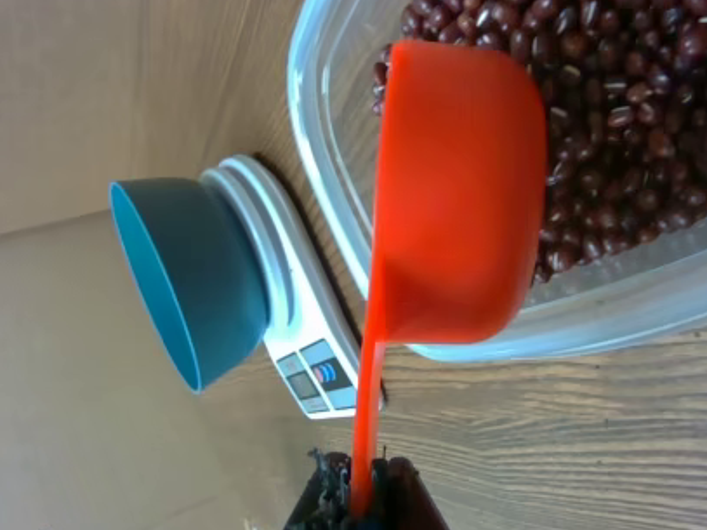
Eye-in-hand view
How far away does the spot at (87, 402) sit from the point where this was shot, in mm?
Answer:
About 1067 mm
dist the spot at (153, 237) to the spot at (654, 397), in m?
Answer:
About 0.287 m
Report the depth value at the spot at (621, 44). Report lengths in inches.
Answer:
About 5.3 in
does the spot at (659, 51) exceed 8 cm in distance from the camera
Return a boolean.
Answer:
True
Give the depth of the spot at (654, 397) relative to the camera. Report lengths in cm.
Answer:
About 19.8 cm
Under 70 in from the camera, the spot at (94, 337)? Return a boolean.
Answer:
True
